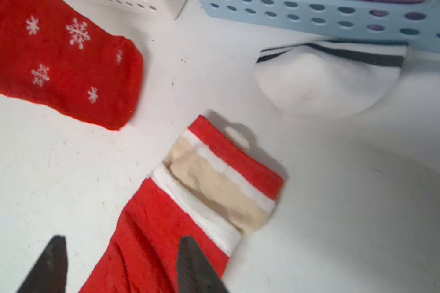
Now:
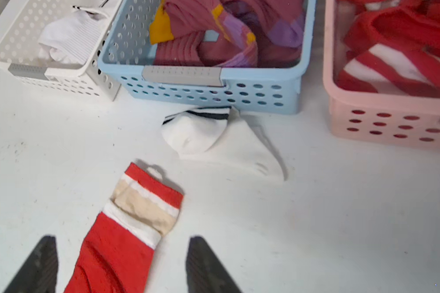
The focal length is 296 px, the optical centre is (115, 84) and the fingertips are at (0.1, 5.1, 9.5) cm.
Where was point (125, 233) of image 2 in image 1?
[184, 218]
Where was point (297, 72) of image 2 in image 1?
out of view
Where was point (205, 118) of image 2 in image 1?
[349, 60]
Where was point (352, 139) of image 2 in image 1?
out of view
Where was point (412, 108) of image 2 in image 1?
out of view
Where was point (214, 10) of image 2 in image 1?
out of view
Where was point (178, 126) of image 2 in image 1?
[293, 69]
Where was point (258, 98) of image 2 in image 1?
out of view
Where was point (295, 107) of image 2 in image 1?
out of view
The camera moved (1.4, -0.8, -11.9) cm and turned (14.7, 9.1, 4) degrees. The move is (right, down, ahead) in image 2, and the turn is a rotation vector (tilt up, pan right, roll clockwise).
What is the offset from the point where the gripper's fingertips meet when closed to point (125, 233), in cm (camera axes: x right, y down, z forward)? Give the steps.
In image 1: (184, 218)
Lens distortion: small
Corrected for the turn = (184, 218) rotated by (-14.7, -9.1, -4) degrees = (156, 314)
Shift in y = 314 − 233 = 81 px
Pixels from centre = 314 − 84 = 230 px
Depth = (focal length × move down − pixels from centre × move ahead) ÷ shift = (296 × (-0.8) − 230 × (-11.9)) ÷ 81 = (-236.8 − (-2737)) ÷ 81 = 2500.2 ÷ 81 = 30.9 cm
Right of the camera ≈ 1.0 cm
Down from the camera ≈ 14.5 cm
From the fingertips = (right, down, depth) − fingertips = (1.0, 14.5, 30.9) − (0.1, 5.1, 9.5) = (0.9, 9.4, 21.4) cm
If I closed now, would that point be between the fingertips? no
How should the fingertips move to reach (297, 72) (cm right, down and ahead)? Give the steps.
In image 1: out of view, so can't triangulate
Depth ≈ 23.0 cm
Right of the camera = (x − centre x) × depth ÷ focal length = (297 − 115) × 23.0 ÷ 296 = 14.1 cm
Down from the camera = (y − centre y) × depth ÷ focal length = (72 − 84) × 23.0 ÷ 296 = -0.9 cm
From the fingertips = (right, down, depth) − fingertips = (14.1, -0.9, 23.0) − (0.1, 5.1, 9.5) = (14.0, -6.0, 13.5) cm
If I closed now, would that point be between the fingertips? no
